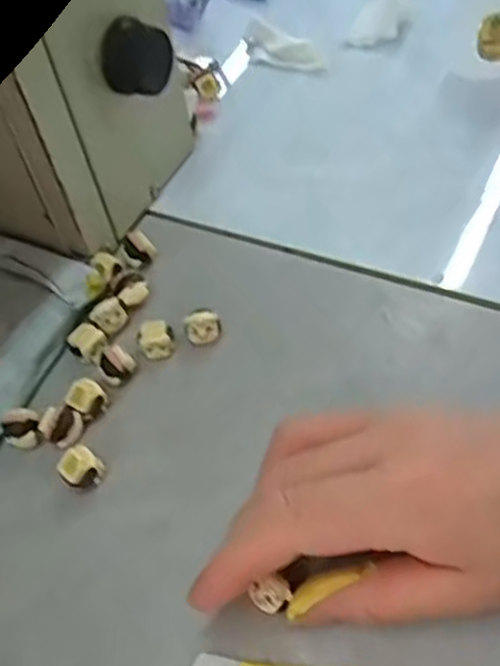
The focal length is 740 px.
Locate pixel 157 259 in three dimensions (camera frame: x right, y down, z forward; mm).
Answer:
(-45, -36, 370)

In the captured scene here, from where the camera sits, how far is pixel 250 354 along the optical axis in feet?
1.080

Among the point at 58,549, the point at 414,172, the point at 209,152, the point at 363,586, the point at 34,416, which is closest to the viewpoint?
the point at 363,586

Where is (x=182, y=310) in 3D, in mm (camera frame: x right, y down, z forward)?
(-31, -10, 345)

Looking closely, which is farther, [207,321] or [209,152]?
[209,152]

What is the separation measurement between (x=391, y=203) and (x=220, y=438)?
6.40 inches

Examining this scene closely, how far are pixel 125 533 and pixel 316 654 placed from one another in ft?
0.289

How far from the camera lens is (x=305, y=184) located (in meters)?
0.410

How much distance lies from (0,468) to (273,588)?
0.416ft

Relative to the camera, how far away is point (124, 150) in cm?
36.7

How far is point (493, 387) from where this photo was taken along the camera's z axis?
0.999 feet

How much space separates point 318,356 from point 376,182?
0.399 ft

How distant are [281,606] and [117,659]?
61 mm

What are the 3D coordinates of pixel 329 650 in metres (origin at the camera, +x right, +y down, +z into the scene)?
(0.027, 0.107, 0.242)

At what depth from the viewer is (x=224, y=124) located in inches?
17.49

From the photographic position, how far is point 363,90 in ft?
1.437

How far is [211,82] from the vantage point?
446 mm

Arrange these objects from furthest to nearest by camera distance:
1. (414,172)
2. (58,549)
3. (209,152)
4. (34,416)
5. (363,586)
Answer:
(209,152) > (414,172) > (34,416) > (58,549) > (363,586)

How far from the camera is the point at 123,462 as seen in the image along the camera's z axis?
0.304 meters

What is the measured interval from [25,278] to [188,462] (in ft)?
0.395

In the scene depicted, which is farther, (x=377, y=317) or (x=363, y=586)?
(x=377, y=317)

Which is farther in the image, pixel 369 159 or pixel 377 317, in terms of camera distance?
pixel 369 159

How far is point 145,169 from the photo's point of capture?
1.261 ft
